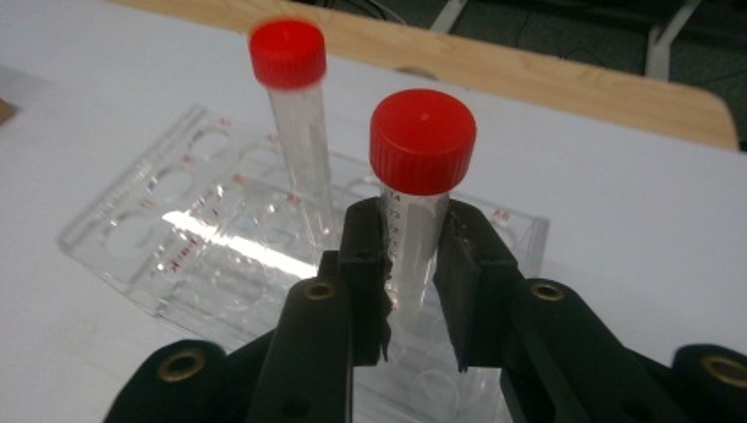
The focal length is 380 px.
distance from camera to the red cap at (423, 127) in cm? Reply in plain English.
From the viewpoint of this photo, the red cap at (423, 127) is 6 cm away.

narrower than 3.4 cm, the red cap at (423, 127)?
yes

